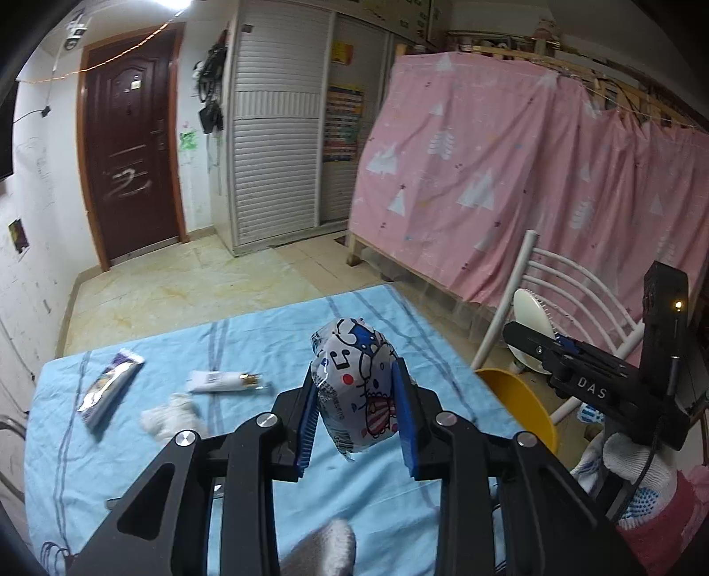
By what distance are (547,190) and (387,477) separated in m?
1.32

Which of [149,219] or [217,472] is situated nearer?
[217,472]

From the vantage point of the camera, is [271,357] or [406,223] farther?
[406,223]

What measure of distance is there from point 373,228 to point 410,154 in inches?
20.23

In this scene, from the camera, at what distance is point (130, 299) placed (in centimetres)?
139.5

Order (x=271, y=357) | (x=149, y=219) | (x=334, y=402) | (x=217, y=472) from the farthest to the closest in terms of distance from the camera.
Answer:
(x=149, y=219)
(x=271, y=357)
(x=334, y=402)
(x=217, y=472)

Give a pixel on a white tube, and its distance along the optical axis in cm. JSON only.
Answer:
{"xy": [223, 381], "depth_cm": 23.9}

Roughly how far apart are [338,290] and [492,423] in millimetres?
1497

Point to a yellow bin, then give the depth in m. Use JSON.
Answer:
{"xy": [518, 403], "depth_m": 0.424}

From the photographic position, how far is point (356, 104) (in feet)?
6.09

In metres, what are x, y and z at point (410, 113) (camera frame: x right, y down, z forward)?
(0.315, -1.077, 1.265)

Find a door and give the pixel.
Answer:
(128, 146)

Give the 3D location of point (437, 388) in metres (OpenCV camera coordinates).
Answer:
(0.088, 0.094, 0.275)

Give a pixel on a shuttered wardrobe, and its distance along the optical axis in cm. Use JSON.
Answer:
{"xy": [277, 133], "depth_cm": 158.2}

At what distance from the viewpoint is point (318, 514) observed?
161mm

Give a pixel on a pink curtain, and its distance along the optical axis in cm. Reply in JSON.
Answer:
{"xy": [509, 177], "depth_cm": 102.1}

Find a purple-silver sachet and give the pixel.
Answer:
(108, 385)

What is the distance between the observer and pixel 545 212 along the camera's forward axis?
1003 millimetres

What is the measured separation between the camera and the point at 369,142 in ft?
4.92

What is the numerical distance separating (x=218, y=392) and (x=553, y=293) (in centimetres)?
129.8

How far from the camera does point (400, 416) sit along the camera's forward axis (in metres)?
0.09

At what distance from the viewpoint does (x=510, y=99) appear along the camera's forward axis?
34.21 inches

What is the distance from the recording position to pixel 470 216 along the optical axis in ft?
3.98
